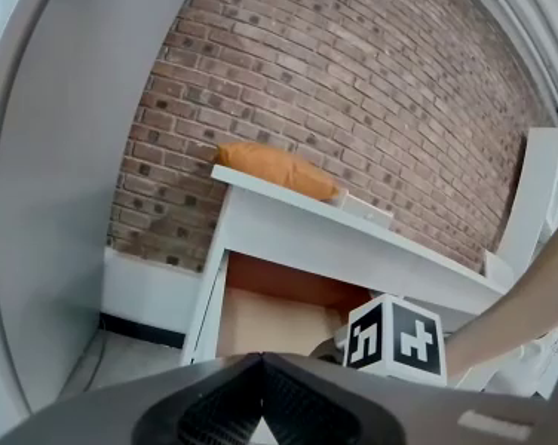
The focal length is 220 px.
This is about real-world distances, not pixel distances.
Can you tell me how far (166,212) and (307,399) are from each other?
796mm

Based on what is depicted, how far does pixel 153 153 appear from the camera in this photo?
0.69 m

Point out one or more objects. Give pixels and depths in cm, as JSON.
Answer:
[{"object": "drawer", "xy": [267, 313], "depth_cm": 39.1}]

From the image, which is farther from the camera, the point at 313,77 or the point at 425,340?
the point at 313,77

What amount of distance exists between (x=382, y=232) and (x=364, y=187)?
72.2 centimetres

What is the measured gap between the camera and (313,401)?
0.214ft

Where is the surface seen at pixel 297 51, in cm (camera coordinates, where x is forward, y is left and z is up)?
(73.7, -7.6, 63.9)

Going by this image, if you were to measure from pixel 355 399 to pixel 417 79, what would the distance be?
4.157 ft

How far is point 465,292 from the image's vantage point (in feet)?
1.32

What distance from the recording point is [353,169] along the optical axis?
89.4cm

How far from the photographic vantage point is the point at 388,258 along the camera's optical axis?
1.058ft

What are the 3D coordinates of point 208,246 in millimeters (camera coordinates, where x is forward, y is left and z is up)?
(806, 264, -90)

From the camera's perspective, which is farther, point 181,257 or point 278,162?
point 181,257

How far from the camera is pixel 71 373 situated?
0.50 meters

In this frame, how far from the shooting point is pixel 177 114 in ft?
2.25

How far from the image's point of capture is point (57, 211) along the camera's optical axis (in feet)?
1.10

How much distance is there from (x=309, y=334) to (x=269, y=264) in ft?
0.52

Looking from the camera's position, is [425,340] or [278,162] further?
[278,162]
